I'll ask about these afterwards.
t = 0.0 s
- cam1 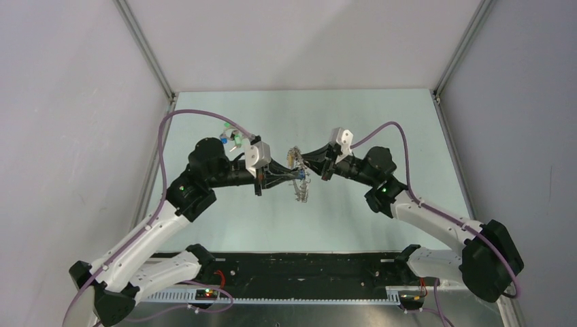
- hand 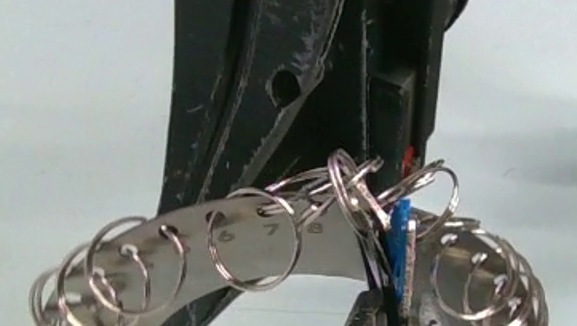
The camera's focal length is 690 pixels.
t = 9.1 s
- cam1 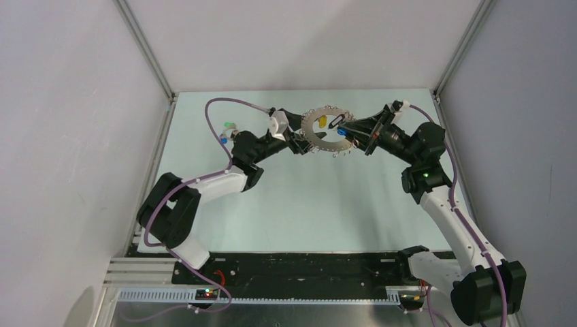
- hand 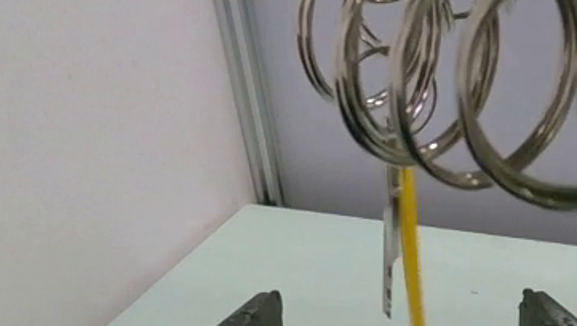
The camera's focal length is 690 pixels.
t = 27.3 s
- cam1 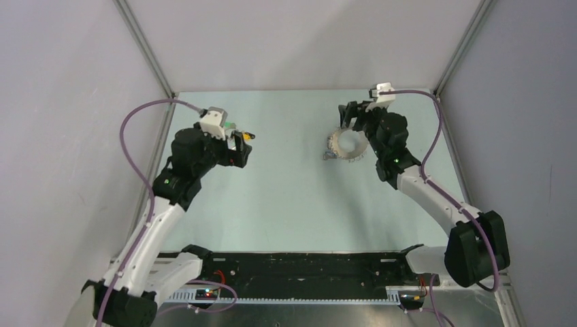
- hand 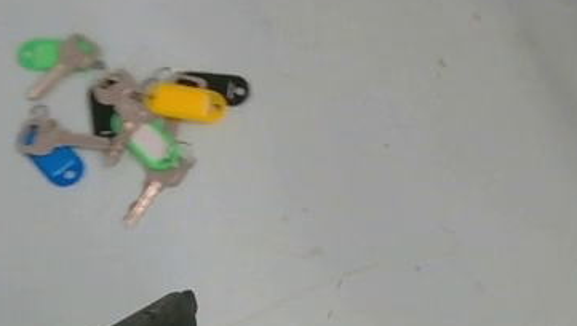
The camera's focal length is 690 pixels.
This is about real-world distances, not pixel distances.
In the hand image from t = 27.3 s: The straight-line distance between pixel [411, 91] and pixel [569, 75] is 11.2 cm.
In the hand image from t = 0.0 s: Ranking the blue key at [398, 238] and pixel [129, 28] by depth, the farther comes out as pixel [129, 28].
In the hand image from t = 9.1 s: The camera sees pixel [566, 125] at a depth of 67.5 cm.
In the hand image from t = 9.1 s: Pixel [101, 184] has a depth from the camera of 68.3 cm.
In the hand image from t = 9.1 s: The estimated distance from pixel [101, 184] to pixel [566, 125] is 45.9 cm.
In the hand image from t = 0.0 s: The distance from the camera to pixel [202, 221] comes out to 18.2 cm.
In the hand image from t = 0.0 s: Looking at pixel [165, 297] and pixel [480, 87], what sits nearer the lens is pixel [165, 297].
